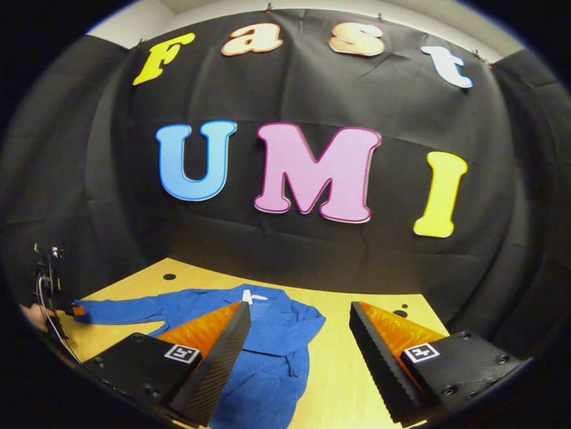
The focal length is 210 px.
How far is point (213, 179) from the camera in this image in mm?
657

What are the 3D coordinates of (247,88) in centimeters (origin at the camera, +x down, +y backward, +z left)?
(-46.8, -55.4, 13.2)

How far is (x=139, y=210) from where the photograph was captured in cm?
75.1

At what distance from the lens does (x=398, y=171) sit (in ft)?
1.77

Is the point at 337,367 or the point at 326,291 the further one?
the point at 326,291

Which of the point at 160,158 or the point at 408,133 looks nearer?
the point at 408,133

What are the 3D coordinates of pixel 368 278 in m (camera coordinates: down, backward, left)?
(0.266, -0.672, -0.300)

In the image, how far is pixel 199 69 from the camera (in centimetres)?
53.1

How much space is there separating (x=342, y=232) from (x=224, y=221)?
40.7 centimetres

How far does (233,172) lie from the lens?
643 mm

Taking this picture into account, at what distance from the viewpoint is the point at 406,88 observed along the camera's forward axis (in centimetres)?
45.9

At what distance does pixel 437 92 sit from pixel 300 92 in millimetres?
485

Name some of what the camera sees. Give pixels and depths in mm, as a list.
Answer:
- small white tag (250, 297): 636 mm
- garment (268, 356): 361 mm

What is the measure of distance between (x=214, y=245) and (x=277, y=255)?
24.8 cm

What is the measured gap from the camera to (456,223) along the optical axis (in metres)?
0.54

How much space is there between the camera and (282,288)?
28.71 inches

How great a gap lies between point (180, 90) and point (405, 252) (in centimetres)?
105.2
